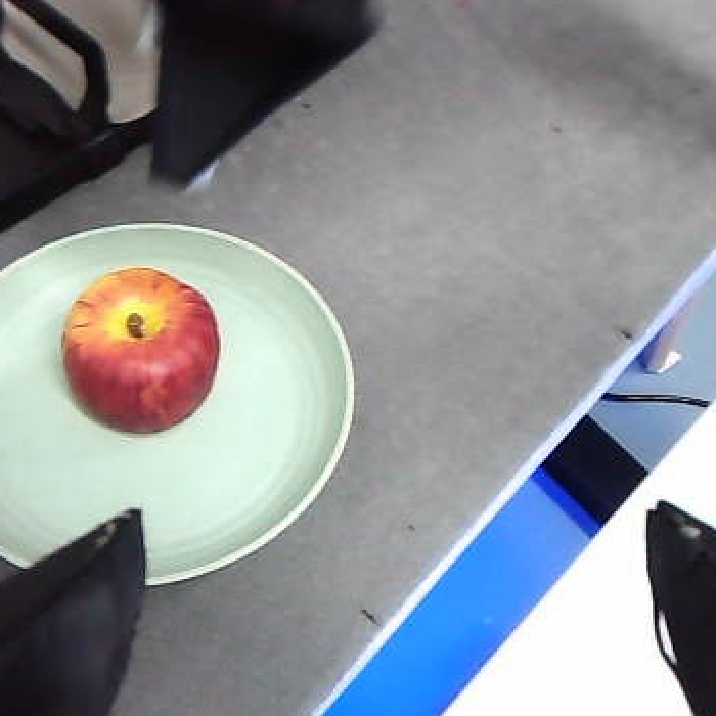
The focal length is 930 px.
The green plate located at (25,469) is the destination. Which way should the apple be pushed: left or right?
1) left
2) right
=> 1) left
Moving the gripper 6 inches ahead, are its fingertips carried past the apple?
1) No
2) Yes
=> 1) No
With the green plate located at (25,469) as the fixed target, is the apple moved down or up in the image?
1) up
2) down
=> 2) down
